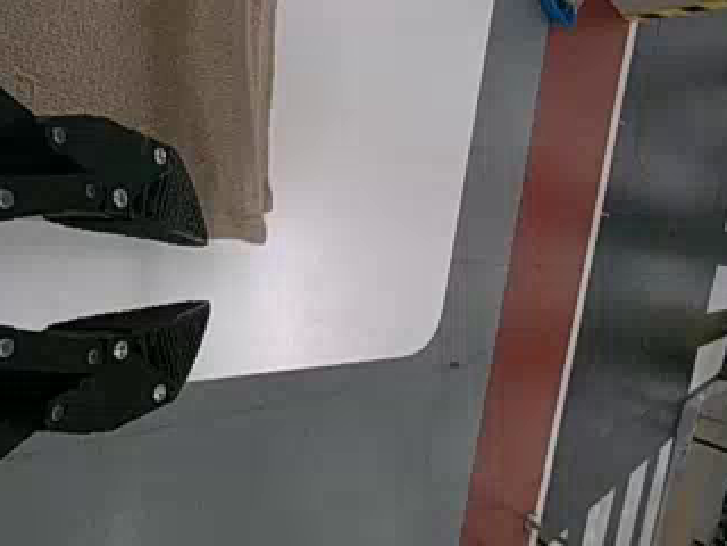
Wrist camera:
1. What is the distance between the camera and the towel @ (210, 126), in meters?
Approx. 0.25 meters
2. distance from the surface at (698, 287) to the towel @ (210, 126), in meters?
Approx. 5.76 meters
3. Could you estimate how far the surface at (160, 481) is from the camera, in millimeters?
Approx. 1169 millimeters
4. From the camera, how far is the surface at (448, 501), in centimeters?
Approx. 214 centimeters
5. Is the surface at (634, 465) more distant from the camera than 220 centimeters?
Yep
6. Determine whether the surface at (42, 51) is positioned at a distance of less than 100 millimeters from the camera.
Nope
